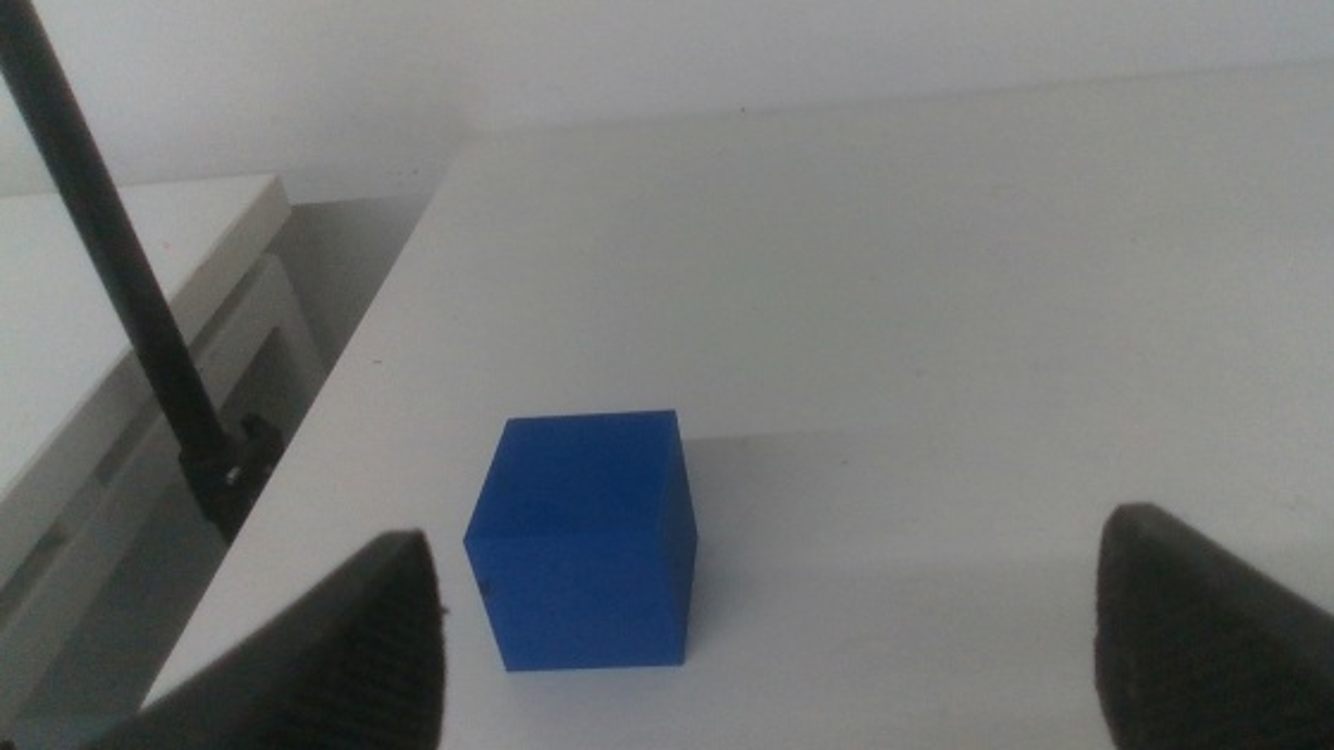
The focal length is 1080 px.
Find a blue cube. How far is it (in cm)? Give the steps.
Position in the image: (583, 541)
Endpoints: (574, 417), (586, 668)
Size in pixels = √((586 - 574)² + (668 - 417)²) = 251 px
True size ≈ 6.4 cm
Distance from the camera = focal length · true size / size in pixels = 1080 · 6.4 / 251 = 27.5 cm
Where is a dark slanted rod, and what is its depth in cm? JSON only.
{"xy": [101, 228], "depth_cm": 39.6}
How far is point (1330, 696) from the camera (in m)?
0.077
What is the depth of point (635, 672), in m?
0.282
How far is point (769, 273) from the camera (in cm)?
45.4
